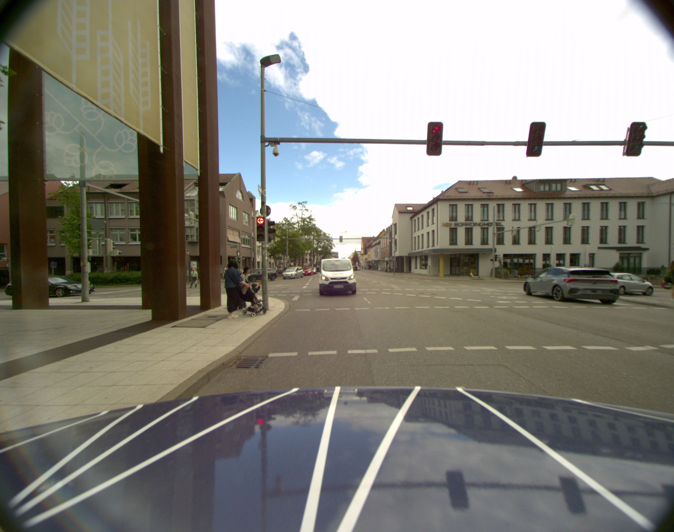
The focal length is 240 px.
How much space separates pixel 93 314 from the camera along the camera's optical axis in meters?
7.94

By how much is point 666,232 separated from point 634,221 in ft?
10.0

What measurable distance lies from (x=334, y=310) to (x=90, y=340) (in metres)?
6.41

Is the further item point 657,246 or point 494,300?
point 657,246

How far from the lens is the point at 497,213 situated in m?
31.7

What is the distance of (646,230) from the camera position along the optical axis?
3139 cm

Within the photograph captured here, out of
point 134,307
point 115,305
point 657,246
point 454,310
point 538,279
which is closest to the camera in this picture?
point 454,310

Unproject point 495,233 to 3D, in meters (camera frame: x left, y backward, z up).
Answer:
(-18.87, -28.40, 4.22)

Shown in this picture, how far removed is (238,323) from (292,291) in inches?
362

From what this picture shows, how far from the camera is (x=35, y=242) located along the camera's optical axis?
27.8 feet

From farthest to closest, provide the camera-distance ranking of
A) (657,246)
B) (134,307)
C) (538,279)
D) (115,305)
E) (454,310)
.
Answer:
(657,246), (538,279), (115,305), (134,307), (454,310)

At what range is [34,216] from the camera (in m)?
8.45

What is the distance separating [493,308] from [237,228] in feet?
112

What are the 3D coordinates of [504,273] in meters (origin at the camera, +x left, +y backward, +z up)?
(-20.72, -29.59, -0.60)

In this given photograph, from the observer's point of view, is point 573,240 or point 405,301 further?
point 573,240

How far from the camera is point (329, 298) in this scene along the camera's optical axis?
480 inches

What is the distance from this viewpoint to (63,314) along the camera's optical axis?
314 inches

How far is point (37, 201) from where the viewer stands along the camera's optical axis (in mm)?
8512

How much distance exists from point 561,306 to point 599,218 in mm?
35241

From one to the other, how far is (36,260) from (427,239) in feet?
124

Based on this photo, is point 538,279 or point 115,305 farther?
point 538,279

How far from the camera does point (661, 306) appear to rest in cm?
909

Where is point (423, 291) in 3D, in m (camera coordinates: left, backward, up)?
(-5.13, -14.28, -1.37)
